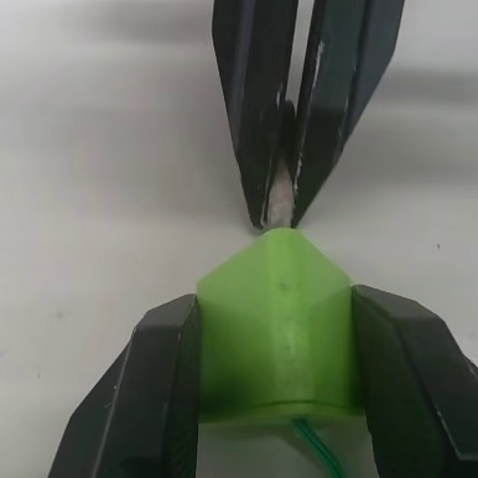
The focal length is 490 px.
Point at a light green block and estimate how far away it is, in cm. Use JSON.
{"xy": [278, 325], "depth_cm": 7.9}
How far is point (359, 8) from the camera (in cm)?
8.8
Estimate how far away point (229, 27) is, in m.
0.091
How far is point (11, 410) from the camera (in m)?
0.096
